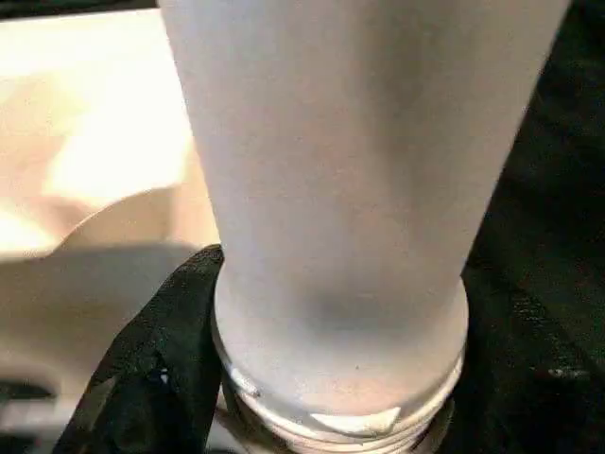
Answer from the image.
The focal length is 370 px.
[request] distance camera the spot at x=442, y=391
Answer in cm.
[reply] 7.4 centimeters
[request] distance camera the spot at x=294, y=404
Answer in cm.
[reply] 7.4 centimeters
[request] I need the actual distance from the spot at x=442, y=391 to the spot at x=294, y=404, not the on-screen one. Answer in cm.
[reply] 3.0 centimeters
